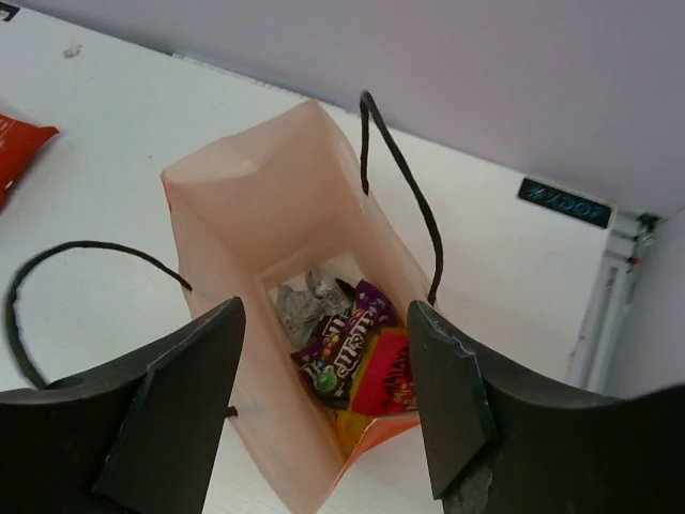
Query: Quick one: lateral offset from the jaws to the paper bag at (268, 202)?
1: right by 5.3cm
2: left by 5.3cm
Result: 2
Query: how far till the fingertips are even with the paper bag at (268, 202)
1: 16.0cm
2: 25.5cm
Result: 1
